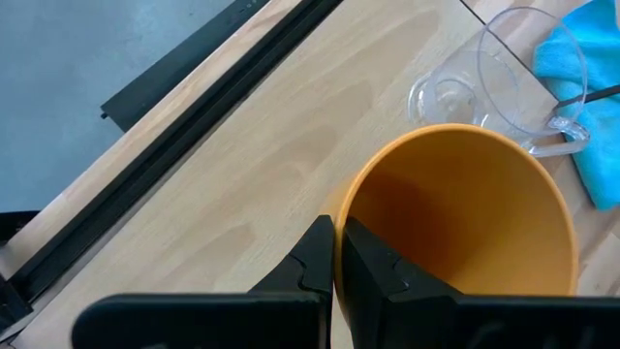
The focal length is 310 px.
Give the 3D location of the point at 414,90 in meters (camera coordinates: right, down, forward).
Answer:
(0.082, -0.070, 0.252)

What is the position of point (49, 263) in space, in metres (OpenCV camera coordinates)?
(-0.187, 0.061, 0.221)

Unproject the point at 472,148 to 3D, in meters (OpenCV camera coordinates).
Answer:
(0.054, -0.010, 0.106)

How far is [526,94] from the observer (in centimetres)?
27.1

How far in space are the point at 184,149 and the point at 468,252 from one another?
0.677ft

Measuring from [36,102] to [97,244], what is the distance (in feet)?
3.659

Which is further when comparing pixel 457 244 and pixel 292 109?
pixel 292 109

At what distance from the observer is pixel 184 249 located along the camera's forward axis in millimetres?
213

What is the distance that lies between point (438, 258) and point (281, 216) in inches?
4.57

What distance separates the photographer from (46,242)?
0.740 ft

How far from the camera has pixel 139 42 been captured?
1.073 meters

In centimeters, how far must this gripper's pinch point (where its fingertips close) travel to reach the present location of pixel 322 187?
12.4

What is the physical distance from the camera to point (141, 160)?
239 millimetres

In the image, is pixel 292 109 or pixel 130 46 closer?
pixel 292 109

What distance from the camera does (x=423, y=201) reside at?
0.144 meters

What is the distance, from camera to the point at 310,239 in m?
0.084

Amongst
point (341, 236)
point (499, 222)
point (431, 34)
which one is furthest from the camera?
point (431, 34)

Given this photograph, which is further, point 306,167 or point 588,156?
point 588,156

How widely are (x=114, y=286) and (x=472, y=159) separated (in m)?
0.223

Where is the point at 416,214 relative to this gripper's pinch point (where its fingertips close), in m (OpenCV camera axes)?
(0.040, -0.001, 0.041)

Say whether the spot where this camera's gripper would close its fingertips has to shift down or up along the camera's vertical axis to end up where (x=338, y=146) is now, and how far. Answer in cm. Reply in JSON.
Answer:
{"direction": "up", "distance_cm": 4.2}

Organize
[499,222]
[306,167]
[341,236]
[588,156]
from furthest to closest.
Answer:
[588,156]
[306,167]
[499,222]
[341,236]

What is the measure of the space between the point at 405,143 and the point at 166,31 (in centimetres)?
123.5

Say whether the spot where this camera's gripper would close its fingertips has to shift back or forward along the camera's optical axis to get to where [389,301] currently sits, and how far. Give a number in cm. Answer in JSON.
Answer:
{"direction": "back", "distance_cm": 5.2}

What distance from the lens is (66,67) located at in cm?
103.0

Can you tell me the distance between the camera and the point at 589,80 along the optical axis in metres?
0.318

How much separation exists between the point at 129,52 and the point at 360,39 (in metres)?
1.101
